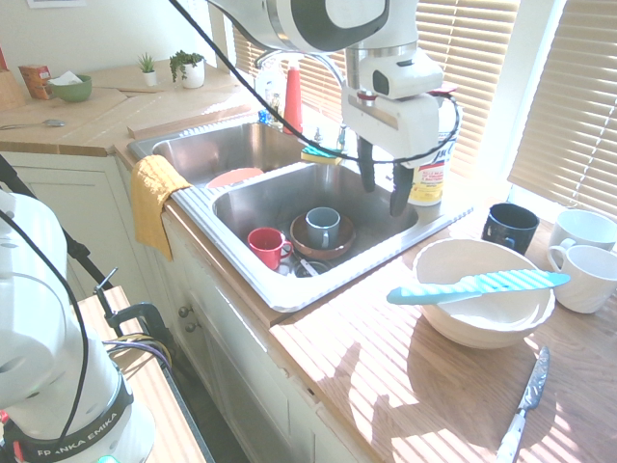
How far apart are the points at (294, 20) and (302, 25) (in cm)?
0.9
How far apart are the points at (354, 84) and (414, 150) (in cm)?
11.3
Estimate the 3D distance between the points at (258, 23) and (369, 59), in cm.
12.8
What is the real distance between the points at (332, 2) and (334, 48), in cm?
4.4
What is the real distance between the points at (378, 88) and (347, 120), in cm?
14.9
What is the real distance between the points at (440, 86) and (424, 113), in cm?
3.4
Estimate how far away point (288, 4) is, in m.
0.35
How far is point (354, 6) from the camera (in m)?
0.35
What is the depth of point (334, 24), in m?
0.35
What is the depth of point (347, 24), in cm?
35.6
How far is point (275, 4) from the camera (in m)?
0.37
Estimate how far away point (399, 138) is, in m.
0.44
